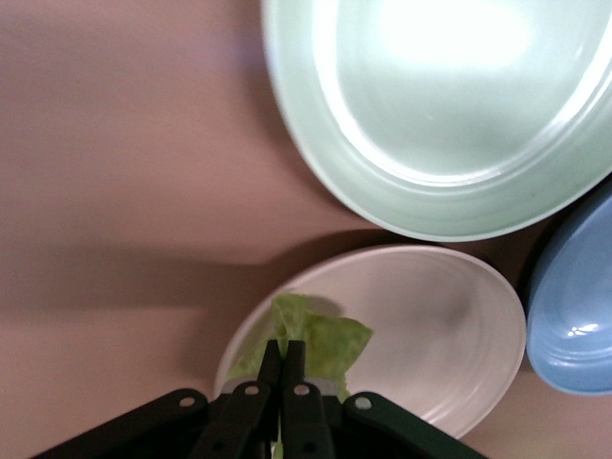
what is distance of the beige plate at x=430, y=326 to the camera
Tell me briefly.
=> Maybe 247 mm.
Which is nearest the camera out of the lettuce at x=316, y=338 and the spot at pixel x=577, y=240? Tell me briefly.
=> Should be the lettuce at x=316, y=338.
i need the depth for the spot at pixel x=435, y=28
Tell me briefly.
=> It's about 166 mm away.
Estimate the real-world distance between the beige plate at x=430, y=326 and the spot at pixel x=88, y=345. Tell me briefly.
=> Approximately 212 mm.
